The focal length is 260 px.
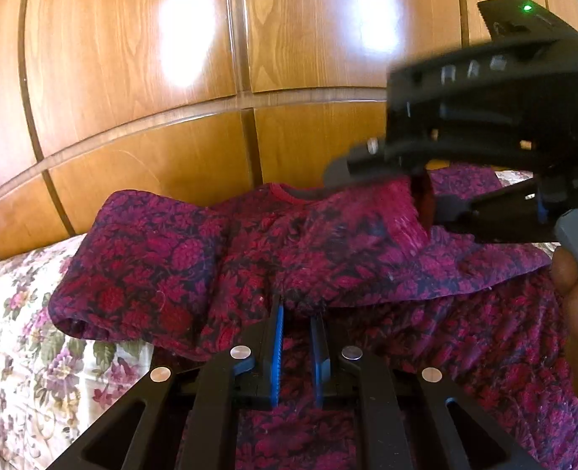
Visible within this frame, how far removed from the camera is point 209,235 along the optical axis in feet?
0.645

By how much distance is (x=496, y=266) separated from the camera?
0.566ft

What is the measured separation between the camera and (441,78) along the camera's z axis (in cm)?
6.6

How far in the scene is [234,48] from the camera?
0.279 m

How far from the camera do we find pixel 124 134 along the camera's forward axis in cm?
31.5

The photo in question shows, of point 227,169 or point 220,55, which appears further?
point 227,169

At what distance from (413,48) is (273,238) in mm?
388

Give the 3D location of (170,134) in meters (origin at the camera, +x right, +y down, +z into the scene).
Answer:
(-0.176, -0.149, 0.335)

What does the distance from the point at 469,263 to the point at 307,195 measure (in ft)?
0.677

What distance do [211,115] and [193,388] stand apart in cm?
35.5

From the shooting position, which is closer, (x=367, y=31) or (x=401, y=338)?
(x=401, y=338)

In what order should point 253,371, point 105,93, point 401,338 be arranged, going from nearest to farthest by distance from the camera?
1. point 253,371
2. point 401,338
3. point 105,93

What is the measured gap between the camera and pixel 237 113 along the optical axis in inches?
13.26

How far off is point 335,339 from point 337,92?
361mm

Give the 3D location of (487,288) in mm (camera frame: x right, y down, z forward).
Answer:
(172, 46, 172)

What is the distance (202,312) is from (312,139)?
12.19 inches

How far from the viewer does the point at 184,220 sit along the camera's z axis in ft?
0.690

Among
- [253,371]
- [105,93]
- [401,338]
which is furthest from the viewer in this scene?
[105,93]

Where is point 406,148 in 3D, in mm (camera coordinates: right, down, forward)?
(50, -37, 98)

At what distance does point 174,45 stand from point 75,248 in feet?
1.087

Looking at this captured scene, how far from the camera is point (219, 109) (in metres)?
0.328

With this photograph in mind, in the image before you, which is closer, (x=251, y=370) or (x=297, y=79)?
(x=251, y=370)

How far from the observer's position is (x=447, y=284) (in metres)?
0.170
